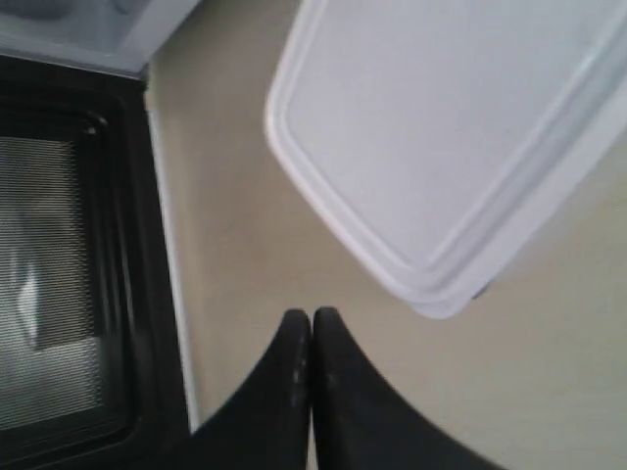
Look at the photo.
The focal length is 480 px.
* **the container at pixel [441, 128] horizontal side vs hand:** Right.
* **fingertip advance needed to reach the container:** 0.063m.
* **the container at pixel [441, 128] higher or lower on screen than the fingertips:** Higher.
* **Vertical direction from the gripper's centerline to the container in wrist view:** Up.
